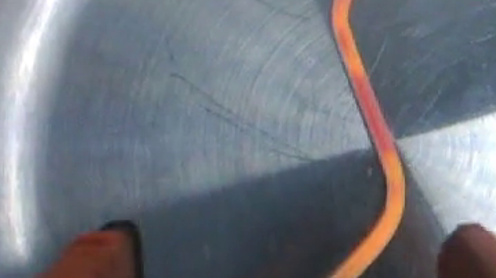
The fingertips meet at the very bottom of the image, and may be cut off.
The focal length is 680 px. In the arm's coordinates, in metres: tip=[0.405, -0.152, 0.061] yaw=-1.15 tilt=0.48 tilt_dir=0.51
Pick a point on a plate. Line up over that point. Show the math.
Plate: at (147, 75)
Going straight down, the gripper lands at: (308, 233)
Error right in the image ≈ -0.049 m
Error up in the image ≈ 0.046 m
Image right, in the arm's axes = (cos(yaw), sin(yaw)) = (cos(-1.15), sin(-1.15)) = (0.408, -0.913)
Image up, in the arm's axes = (-sin(yaw), cos(yaw)) = (0.913, 0.408)
Move = error right * image right + error up * image up = -0.049 * (0.408, -0.913) + 0.046 * (0.913, 0.408) = (0.022, 0.064) m
New position = tip + move = (0.405, -0.152) + (0.022, 0.064) = (0.427, -0.088) m
Distance to move = sqrt(0.022^2 + 0.064^2) = 0.068 m
Lined up to begin with (within 0.02 m)? 0.068 >= 0.02, so no
